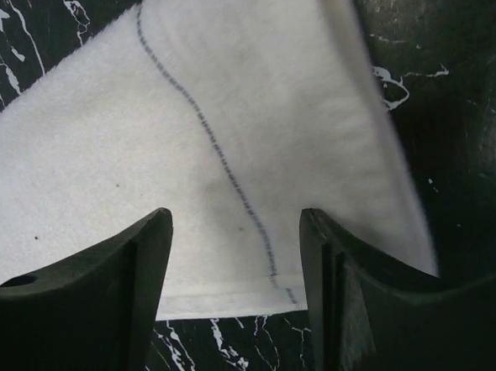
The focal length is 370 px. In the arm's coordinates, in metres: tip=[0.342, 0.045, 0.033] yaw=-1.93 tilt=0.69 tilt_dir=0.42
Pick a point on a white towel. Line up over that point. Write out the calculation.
White towel: at (208, 115)
Spot straight below the gripper: (258, 195)
Gap right in the image ≈ -0.023 m
Gap up in the image ≈ 0.035 m
Image right, in the arm's axes = (cos(yaw), sin(yaw)) = (cos(-1.93), sin(-1.93)) = (-0.352, -0.936)
Image up, in the arm's axes = (-sin(yaw), cos(yaw)) = (0.936, -0.352)
Move = gap right * image right + gap up * image up = -0.023 * (-0.352, -0.936) + 0.035 * (0.936, -0.352) = (0.041, 0.009) m
New position = tip + move = (0.342, 0.045) + (0.041, 0.009) = (0.383, 0.054) m
Length of the move = sqrt(0.041^2 + 0.009^2) = 0.042 m
Lined up before moving (within 0.02 m)? 0.042 >= 0.02, so no
